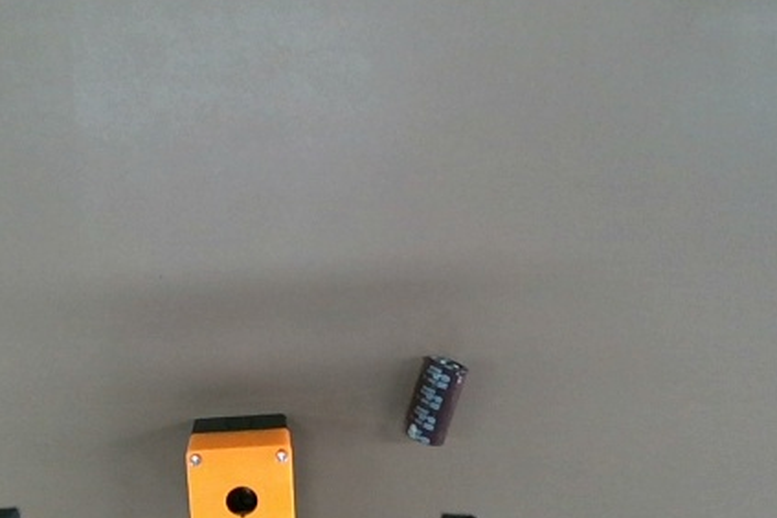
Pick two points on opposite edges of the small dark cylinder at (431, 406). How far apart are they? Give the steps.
Actual size ≈ 6.6 cm
Edge pixels: (419, 442), (448, 358)
Size in the image = √((448 − 419)² + (442 − 358)²) = 89 px
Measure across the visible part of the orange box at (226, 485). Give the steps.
Actual size ≈ 7.2 cm
Edge pixels: (187, 488), (292, 481)
Size in the image = √((292 − 187)² + (488 − 481)²) = 105 px
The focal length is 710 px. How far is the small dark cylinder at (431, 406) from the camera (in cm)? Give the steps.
Distance = focal length × actual size ÷ size in the image = 710 × 6.6 ÷ 89 = 52.7 cm
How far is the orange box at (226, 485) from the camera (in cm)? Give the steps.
Distance = focal length × actual size ÷ size in the image = 710 × 7.2 ÷ 105 = 48.7 cm
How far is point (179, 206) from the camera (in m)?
0.52
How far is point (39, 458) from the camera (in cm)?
54.1
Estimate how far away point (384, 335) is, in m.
0.54
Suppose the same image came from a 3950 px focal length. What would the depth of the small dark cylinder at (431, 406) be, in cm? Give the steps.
Distance = focal length × actual size ÷ size in the image = 3950 × 6.6 ÷ 89 = 292.9 cm
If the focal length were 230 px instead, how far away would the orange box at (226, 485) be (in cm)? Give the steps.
Distance = focal length × actual size ÷ size in the image = 230 × 7.2 ÷ 105 = 15.8 cm
